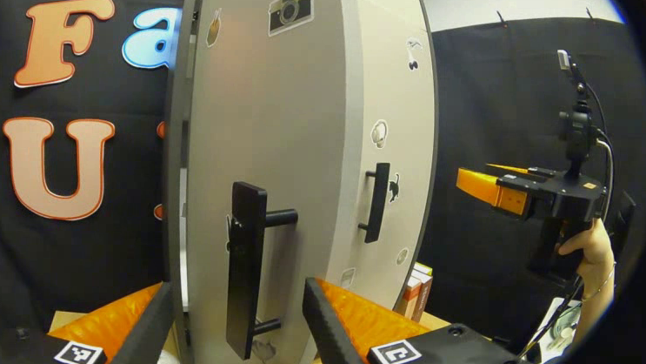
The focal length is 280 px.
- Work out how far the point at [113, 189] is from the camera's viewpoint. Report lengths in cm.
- The point at [113, 189] sits about 54.3 centimeters away.
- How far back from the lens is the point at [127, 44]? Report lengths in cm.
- It's 49.1 centimeters away.
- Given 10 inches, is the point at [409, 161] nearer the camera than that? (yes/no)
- no
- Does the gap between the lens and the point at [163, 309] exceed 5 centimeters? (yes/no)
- yes
